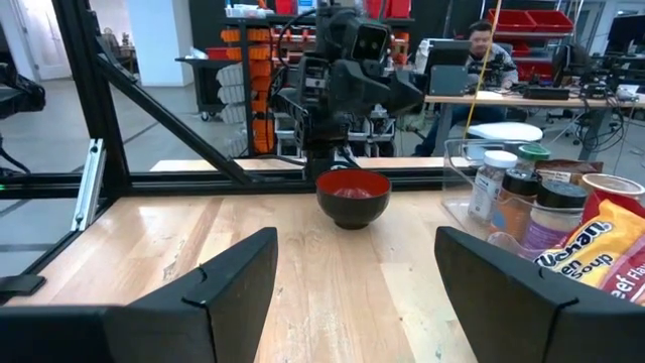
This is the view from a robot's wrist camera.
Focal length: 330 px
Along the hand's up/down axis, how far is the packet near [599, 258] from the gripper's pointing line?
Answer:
Down by 2.7 inches
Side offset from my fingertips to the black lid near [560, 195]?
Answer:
Right by 9.7 inches
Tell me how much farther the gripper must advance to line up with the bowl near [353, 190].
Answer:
Roughly 15.7 inches
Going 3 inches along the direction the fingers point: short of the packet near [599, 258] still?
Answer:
Yep
